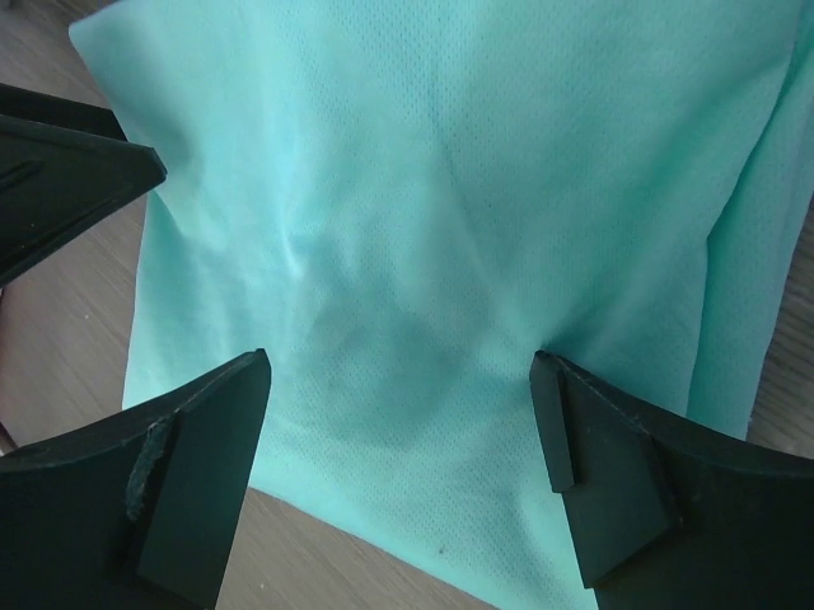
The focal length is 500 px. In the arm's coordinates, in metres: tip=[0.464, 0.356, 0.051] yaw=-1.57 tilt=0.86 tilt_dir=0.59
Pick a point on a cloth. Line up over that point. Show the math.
Cloth: pixel (416, 196)
Going straight down, the gripper lands at: (418, 355)
Gap right in the image ≈ 0.001 m
Gap up in the image ≈ 0.050 m
Image right, in the arm's axes = (cos(yaw), sin(yaw)) = (cos(-1.57), sin(-1.57)) = (0.001, -1.000)
Image up, in the arm's axes = (-sin(yaw), cos(yaw)) = (1.000, 0.001)
Move = gap right · image right + gap up · image up = 0.001 · (0.001, -1.000) + 0.050 · (1.000, 0.001) = (0.050, -0.001) m
Target = tip + move = (0.464, 0.356) + (0.050, -0.001) = (0.514, 0.355) m
Distance to move = √(0.050² + (-0.001)²) = 0.050 m
Lined up before moving (within 0.02 m)? 0.050 ≥ 0.02, so no
